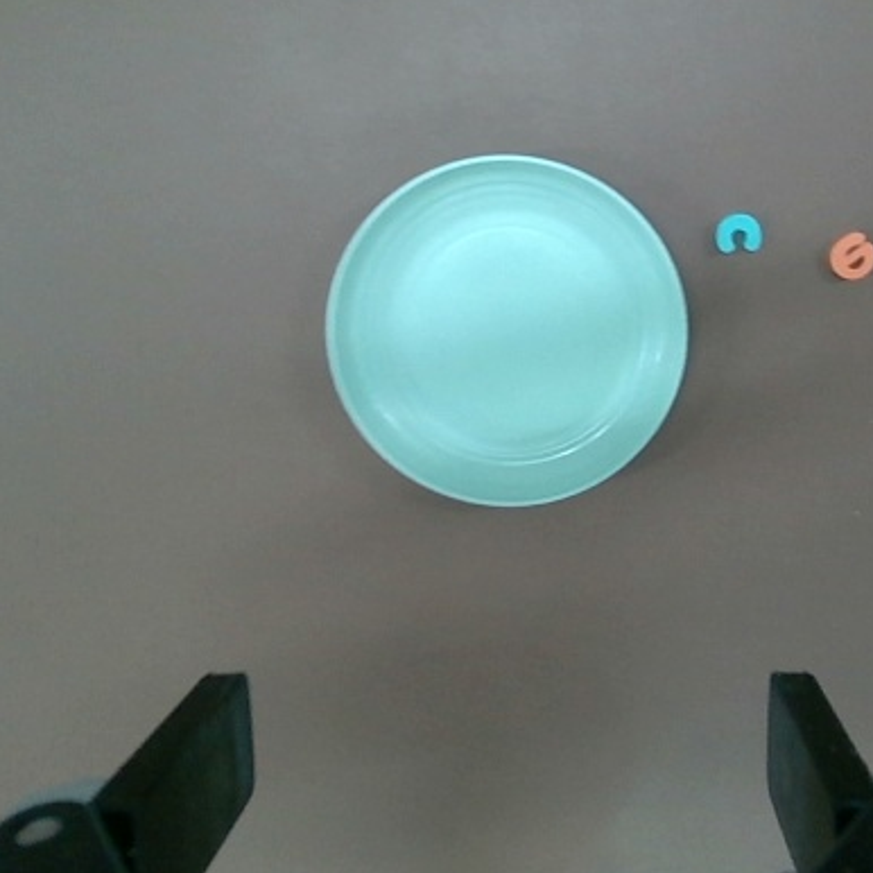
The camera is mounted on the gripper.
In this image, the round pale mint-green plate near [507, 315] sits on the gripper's left.
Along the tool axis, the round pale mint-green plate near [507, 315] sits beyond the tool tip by 344 millimetres.
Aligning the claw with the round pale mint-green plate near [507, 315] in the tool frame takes 25 millimetres left and 58 millimetres up.
